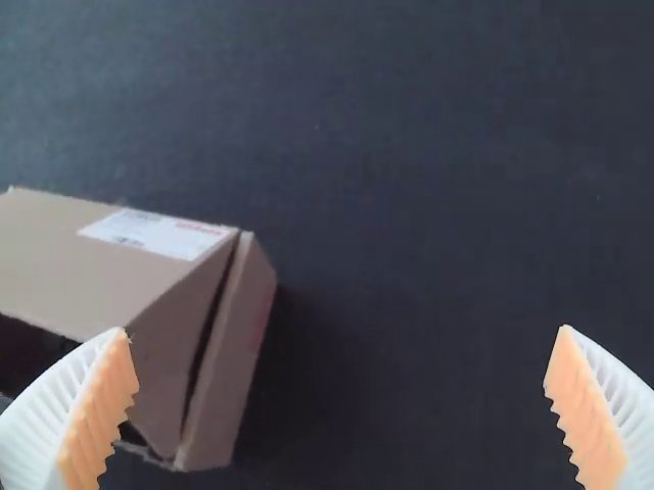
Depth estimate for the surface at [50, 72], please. approximately 457 mm
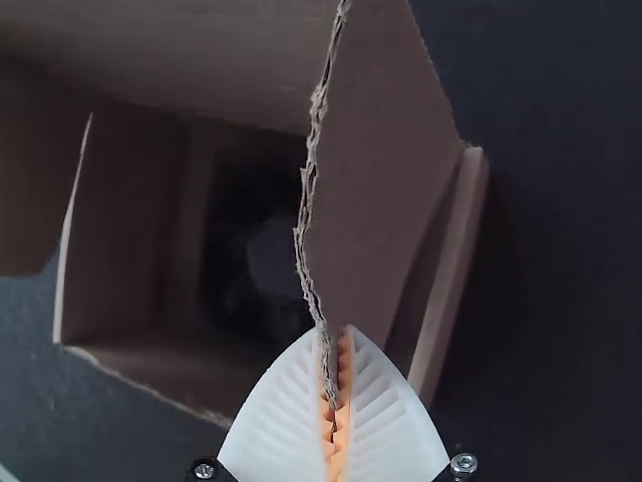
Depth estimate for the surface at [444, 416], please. approximately 270 mm
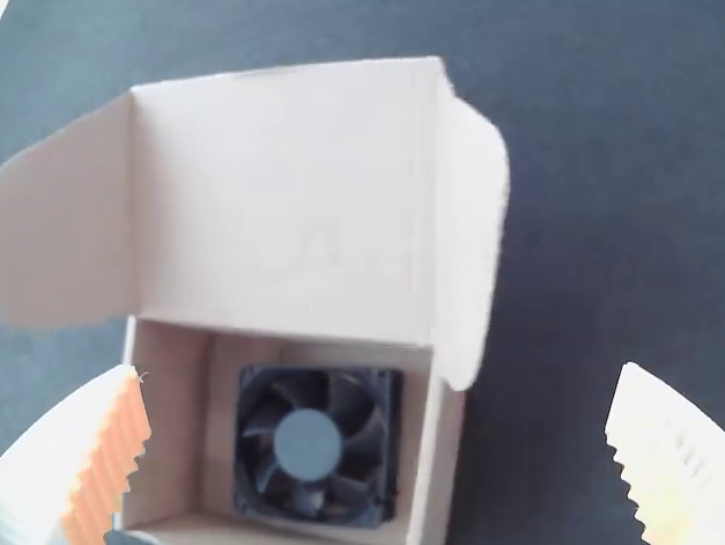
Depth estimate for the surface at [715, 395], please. approximately 318 mm
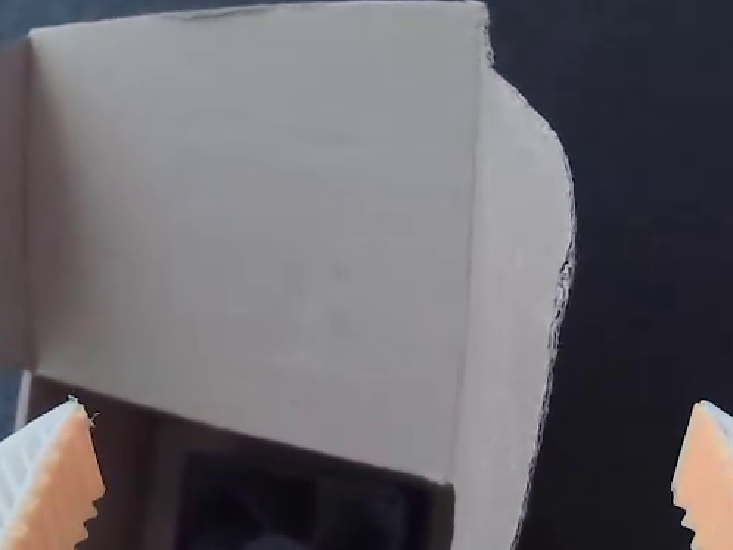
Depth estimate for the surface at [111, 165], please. approximately 239 mm
